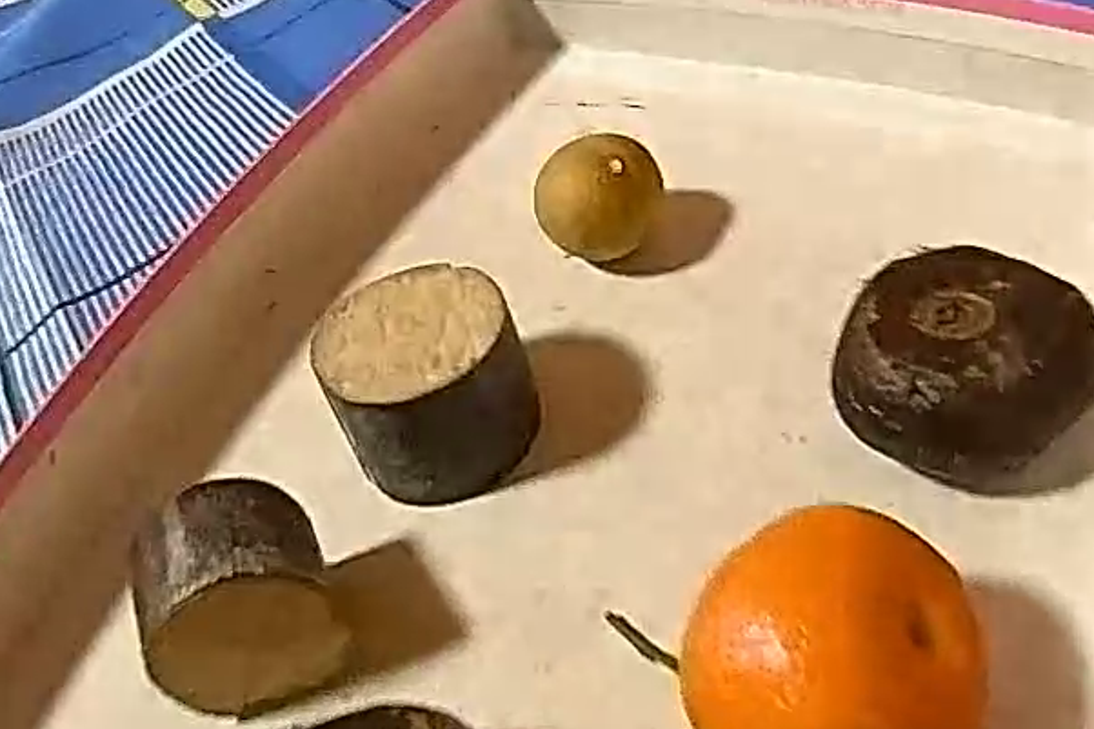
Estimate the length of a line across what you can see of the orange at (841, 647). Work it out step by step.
Actual size ~ 3.8 cm
Edge pixels: (707, 582), (983, 716)
Apparent size = sqrt((983 - 707)**2 + (716 - 582)**2) = 307 px
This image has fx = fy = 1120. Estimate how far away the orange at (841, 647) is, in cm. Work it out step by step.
Depth = focal length * actual size / apparent size = 1120 * 3.8 / 307 = 13.9 cm
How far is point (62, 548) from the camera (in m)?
0.190
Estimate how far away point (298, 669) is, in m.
0.169
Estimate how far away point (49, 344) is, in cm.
24.4
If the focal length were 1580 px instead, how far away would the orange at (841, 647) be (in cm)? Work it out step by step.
Depth = focal length * actual size / apparent size = 1580 * 3.8 / 307 = 19.6 cm
